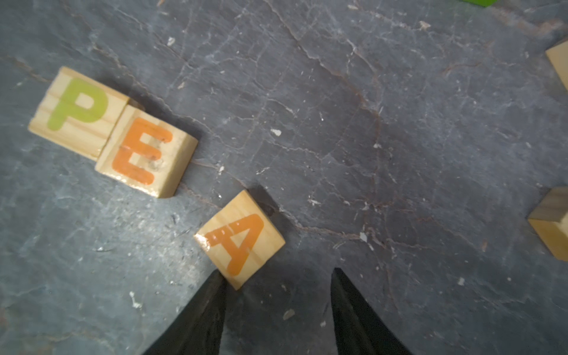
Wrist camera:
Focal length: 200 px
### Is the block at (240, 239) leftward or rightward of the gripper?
My answer: left.

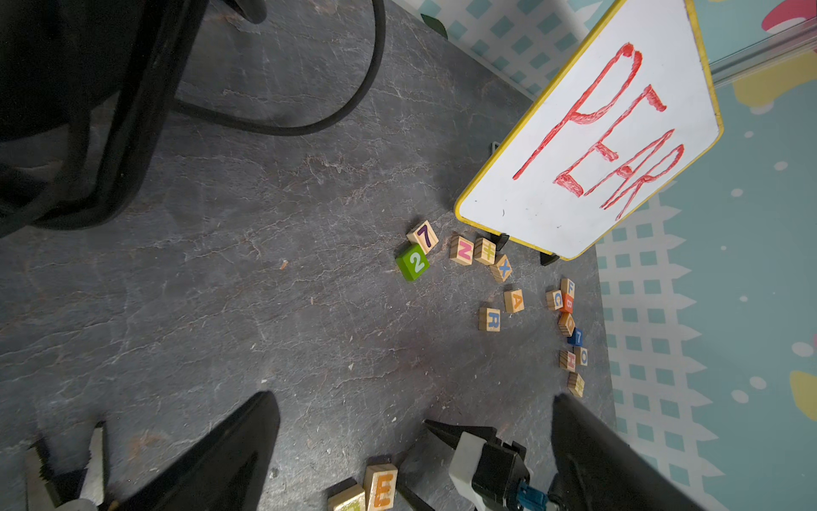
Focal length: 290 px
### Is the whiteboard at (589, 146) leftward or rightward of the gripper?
My answer: right.

